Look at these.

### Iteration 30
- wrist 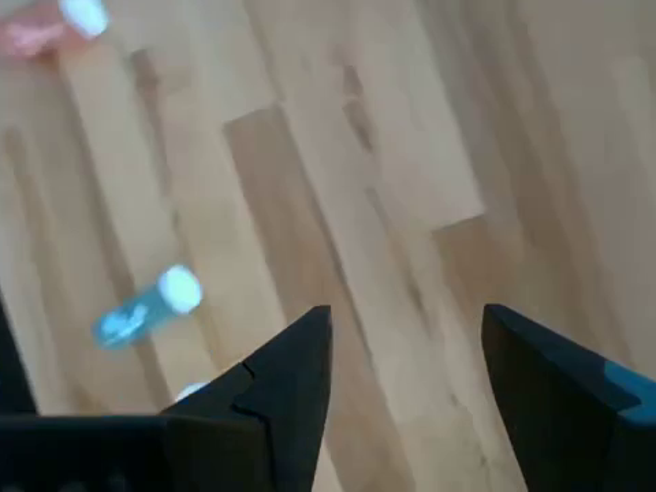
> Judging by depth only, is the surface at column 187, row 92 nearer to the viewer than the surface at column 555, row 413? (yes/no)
no
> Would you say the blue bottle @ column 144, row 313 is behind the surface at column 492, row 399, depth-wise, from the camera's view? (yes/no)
yes
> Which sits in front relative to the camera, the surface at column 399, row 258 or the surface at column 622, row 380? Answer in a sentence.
The nearer to the camera, of the surface at column 399, row 258 and the surface at column 622, row 380, is the surface at column 622, row 380.
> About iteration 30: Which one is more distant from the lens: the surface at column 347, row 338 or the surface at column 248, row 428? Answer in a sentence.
From the camera's viewpoint, the farther of the surface at column 347, row 338 and the surface at column 248, row 428 is the surface at column 347, row 338.

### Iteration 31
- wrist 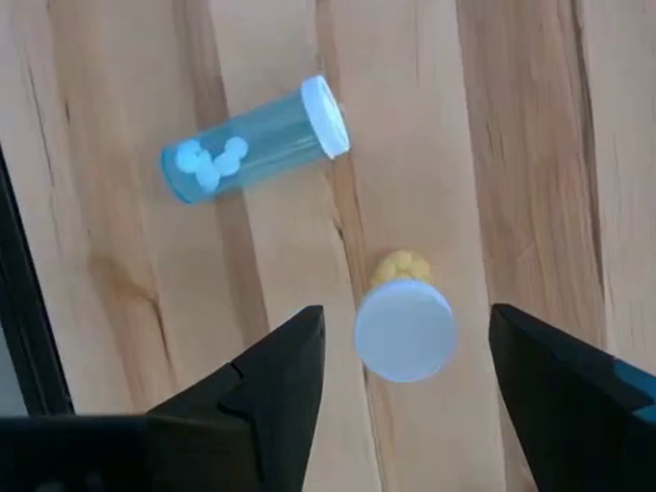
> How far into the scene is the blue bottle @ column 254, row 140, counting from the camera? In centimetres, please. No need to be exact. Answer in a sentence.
The z-distance from the camera to the blue bottle @ column 254, row 140 is 16 cm.
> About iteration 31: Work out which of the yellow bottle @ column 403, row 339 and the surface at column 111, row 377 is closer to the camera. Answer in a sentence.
Of the yellow bottle @ column 403, row 339 and the surface at column 111, row 377, the one in front from the camera's view is the yellow bottle @ column 403, row 339.
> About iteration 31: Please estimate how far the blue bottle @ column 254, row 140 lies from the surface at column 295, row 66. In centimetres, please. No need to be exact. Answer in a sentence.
The estimated distance from the surface at column 295, row 66 to the blue bottle @ column 254, row 140 is 3 cm.
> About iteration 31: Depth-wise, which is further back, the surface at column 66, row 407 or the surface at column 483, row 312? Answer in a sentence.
Of the surface at column 66, row 407 and the surface at column 483, row 312, the one farther from the camera is the surface at column 66, row 407.
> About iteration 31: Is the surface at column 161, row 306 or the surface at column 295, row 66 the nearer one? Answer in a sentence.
Of the surface at column 161, row 306 and the surface at column 295, row 66, the camera is closer to the surface at column 295, row 66.
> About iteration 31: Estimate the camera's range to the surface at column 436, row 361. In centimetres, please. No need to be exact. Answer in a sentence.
The range from the camera to the surface at column 436, row 361 is 11 cm.
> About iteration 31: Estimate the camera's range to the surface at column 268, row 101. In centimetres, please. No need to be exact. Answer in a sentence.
Seen from the camera, the surface at column 268, row 101 lies at a depth of 17 cm.
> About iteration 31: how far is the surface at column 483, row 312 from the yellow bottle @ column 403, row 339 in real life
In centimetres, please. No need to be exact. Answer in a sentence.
The straight-line distance between the yellow bottle @ column 403, row 339 and the surface at column 483, row 312 is 7 cm.
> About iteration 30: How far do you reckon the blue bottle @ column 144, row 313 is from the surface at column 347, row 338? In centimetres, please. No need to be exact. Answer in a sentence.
The Euclidean distance from the blue bottle @ column 144, row 313 to the surface at column 347, row 338 measures 13 cm.
